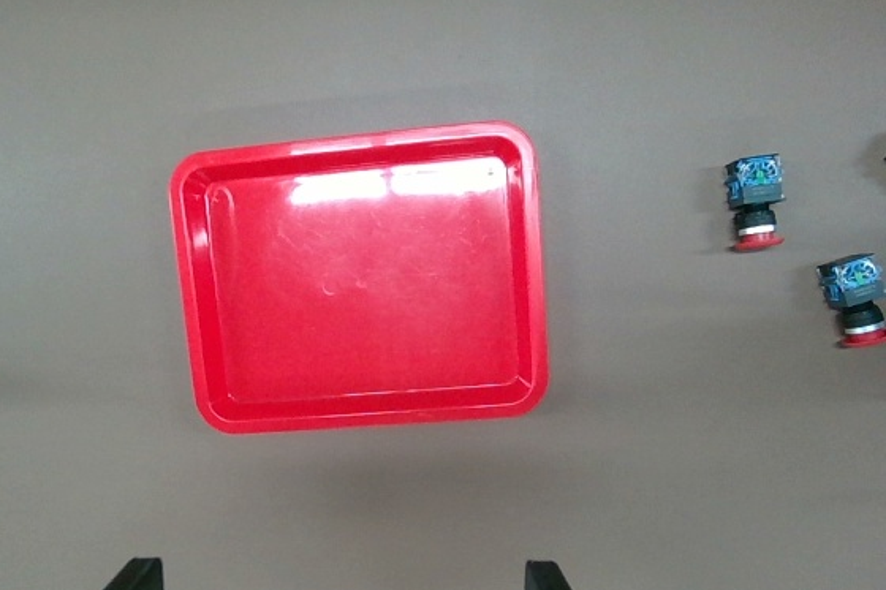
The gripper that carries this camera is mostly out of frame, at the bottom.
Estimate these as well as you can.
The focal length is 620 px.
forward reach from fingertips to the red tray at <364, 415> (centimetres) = 41
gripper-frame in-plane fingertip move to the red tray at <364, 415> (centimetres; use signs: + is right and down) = [-1, 4]
